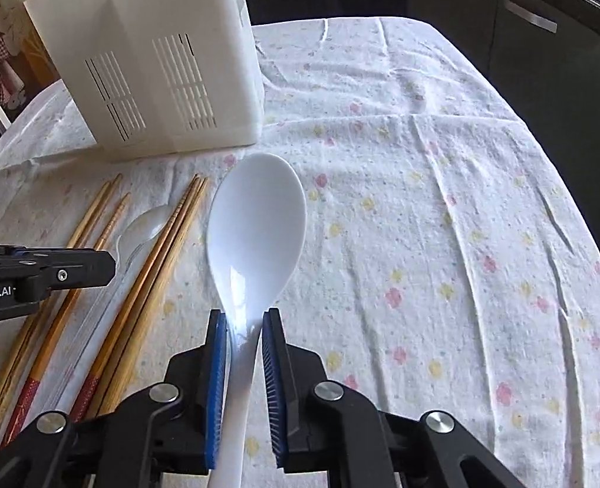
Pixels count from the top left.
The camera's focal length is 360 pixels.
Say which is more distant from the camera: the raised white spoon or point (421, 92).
point (421, 92)
